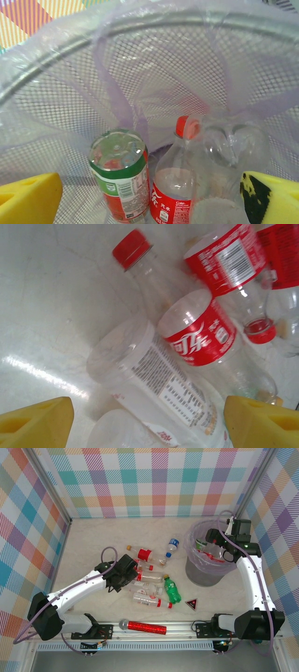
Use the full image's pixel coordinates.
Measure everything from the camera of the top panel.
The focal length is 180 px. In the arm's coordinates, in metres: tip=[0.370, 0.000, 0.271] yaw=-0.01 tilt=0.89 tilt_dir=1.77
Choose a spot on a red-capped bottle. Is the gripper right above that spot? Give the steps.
Red-capped bottle: at (173, 186)
Spot straight below the gripper: (178, 187)
Error right in the picture ≈ -0.005 m
Error up in the picture ≈ 0.001 m
Picture right, in the arm's axes = (cos(yaw), sin(yaw)) = (cos(-0.01), sin(-0.01)) = (1.000, -0.010)
Picture up, in the arm's axes = (-sin(yaw), cos(yaw)) = (0.010, 1.000)
Move = error right × picture right + error up × picture up = -0.005 × (1.000, -0.010) + 0.001 × (0.010, 1.000) = (-0.005, 0.001) m
Goal = tip + move = (0.370, 0.000) + (-0.005, 0.001) = (0.365, 0.001) m
Length of the move = √((-0.005)² + 0.001²) = 0.005 m
Lined up (within 0.02 m)? 0.005 < 0.02, so yes
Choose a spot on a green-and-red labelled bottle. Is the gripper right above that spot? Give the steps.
Green-and-red labelled bottle: at (121, 180)
Spot straight below the gripper: (178, 187)
Error right in the picture ≈ -0.049 m
Error up in the picture ≈ 0.007 m
Picture right, in the arm's axes = (cos(yaw), sin(yaw)) = (cos(-0.01), sin(-0.01)) = (1.000, -0.010)
Picture up, in the arm's axes = (-sin(yaw), cos(yaw)) = (0.010, 1.000)
Move = error right × picture right + error up × picture up = -0.049 × (1.000, -0.010) + 0.007 × (0.010, 1.000) = (-0.049, 0.007) m
Goal = tip + move = (0.370, 0.000) + (-0.049, 0.007) = (0.321, 0.007) m
Length of the move = √((-0.049)² + 0.007²) = 0.049 m
Lined up (within 0.02 m)? 0.049 ≥ 0.02, so no
